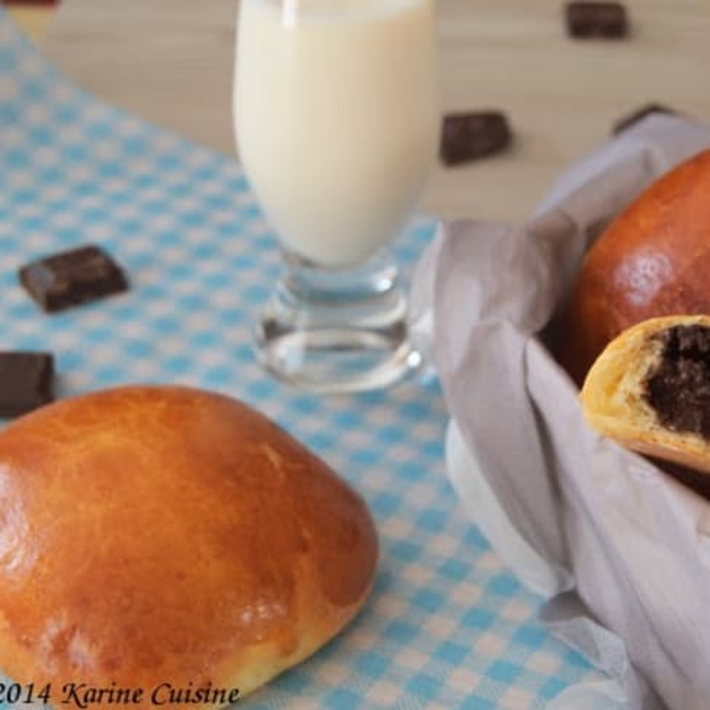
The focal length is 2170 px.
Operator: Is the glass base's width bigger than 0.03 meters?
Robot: yes
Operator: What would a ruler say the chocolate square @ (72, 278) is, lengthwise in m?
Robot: 0.031 meters
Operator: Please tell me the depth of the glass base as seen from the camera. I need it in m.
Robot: 0.665 meters
